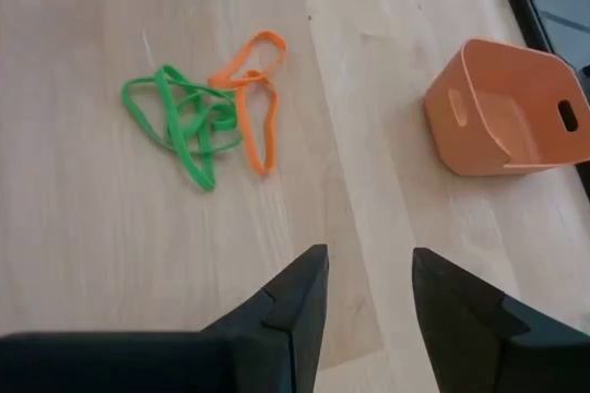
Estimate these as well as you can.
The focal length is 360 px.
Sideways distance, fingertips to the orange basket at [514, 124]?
right 0.167 m
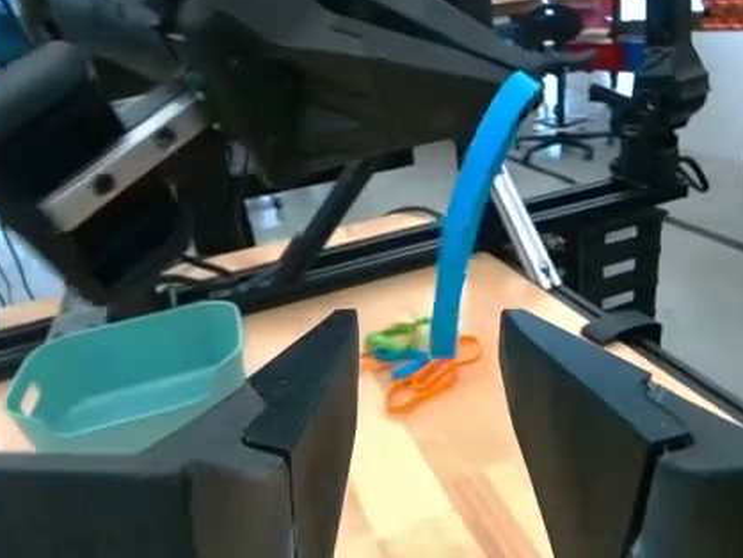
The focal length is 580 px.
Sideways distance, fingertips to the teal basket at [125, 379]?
left 0.213 m
